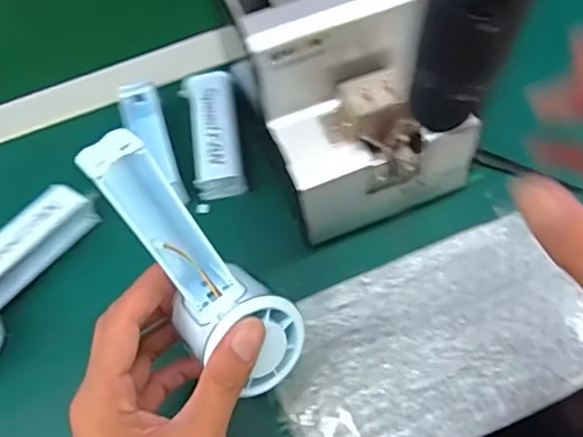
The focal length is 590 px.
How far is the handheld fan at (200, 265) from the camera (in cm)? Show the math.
Endpoints: (79, 152), (287, 375)
Physical span ~ 15.5 cm
Span in the image = sqrt((287 - 79)**2 + (375 - 152)**2) = 305 px
Distance from the camera = focal length * physical span / span in the image = 590 * 15.5 / 305 = 30.0 cm
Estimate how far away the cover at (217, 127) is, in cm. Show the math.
Endpoints: (204, 73), (223, 198)
Physical span ~ 9.7 cm
Span in the image = sqrt((223 - 204)**2 + (198 - 73)**2) = 126 px
Distance from the camera = focal length * physical span / span in the image = 590 * 9.7 / 126 = 45.4 cm
